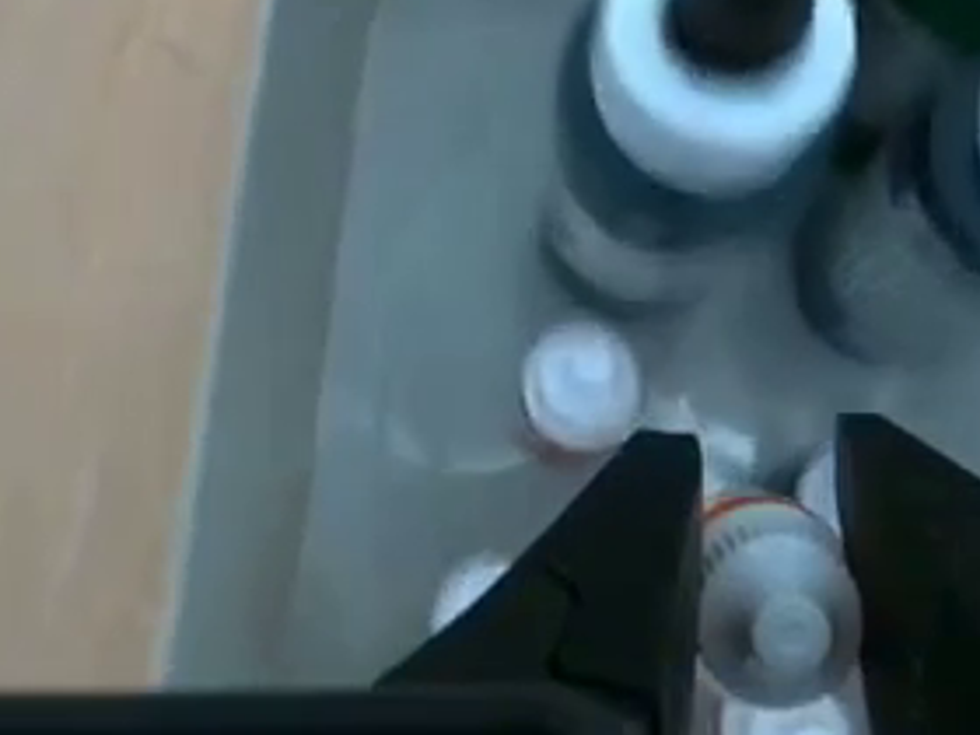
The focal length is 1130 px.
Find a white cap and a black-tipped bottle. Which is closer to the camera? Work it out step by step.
White cap: pixel (586, 376), depth ~ 16.7 cm
Black-tipped bottle: pixel (708, 54), depth ~ 11.4 cm
Depths: 11.4 < 16.7
Closer to the camera: black-tipped bottle
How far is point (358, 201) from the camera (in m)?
0.206
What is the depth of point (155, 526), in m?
0.191
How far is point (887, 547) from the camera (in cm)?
8.5
